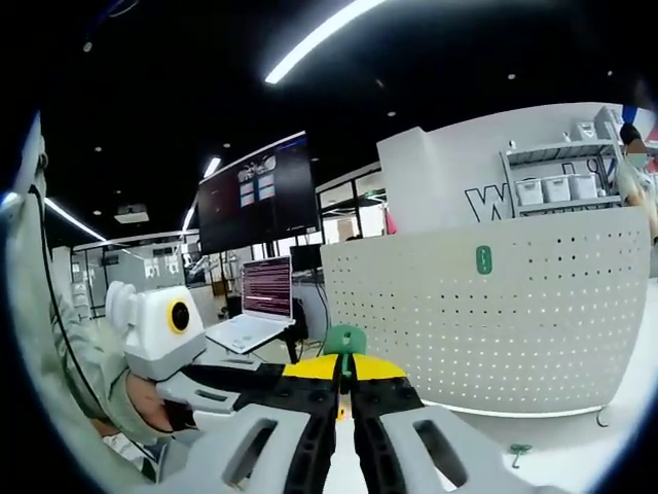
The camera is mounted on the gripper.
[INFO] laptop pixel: <257, 304>
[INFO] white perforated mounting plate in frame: Yes
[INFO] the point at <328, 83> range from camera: 186.5 cm
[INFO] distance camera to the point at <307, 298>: 254.9 cm
